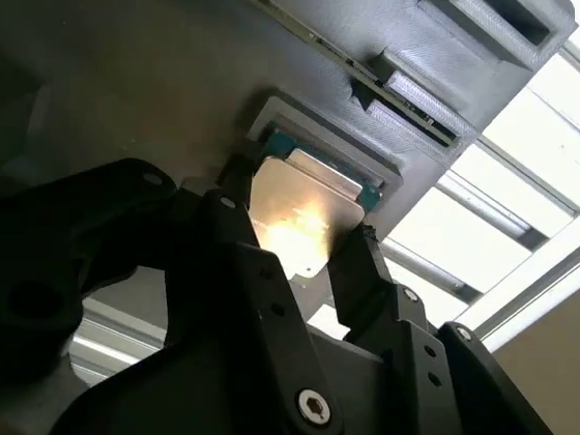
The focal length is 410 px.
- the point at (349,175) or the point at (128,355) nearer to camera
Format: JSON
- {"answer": "point at (349,175)"}
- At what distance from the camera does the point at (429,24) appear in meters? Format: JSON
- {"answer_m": 0.134}
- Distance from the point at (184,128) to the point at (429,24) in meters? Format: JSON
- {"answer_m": 0.092}
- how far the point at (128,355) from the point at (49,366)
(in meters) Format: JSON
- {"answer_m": 0.183}
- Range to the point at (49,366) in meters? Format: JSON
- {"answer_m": 0.061}
